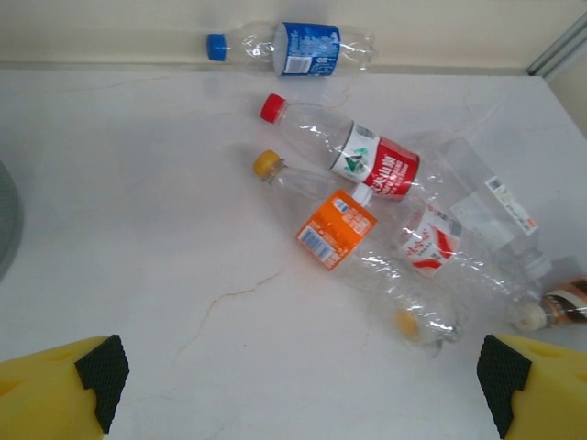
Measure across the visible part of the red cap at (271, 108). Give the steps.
True size ≈ 3.1 cm
Opposite edges: (265, 120), (278, 96)
Size in the image = sqrt((278 - 265)^2 + (120 - 96)^2) = 27 px
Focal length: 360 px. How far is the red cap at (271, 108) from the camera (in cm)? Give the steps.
Distance from the camera = focal length * true size / size in the image = 360 * 3.1 / 27 = 41.3 cm
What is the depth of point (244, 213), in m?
0.39
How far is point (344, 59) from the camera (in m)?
0.50
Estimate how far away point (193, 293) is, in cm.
33.4
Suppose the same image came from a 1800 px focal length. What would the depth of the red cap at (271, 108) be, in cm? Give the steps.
Distance from the camera = focal length * true size / size in the image = 1800 * 3.1 / 27 = 206.7 cm
